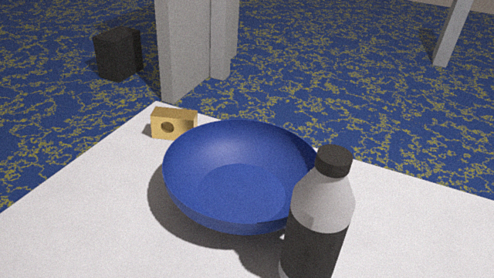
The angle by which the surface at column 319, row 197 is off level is 64°.
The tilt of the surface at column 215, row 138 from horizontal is 55°.
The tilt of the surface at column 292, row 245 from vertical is 0°.
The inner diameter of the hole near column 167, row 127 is 0.8 inches.
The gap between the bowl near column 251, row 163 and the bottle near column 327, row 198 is 0.2 inches.
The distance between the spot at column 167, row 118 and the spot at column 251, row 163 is 5.7 inches.
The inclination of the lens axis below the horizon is 35°.
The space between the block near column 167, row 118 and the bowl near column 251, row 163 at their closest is 1.4 inches.
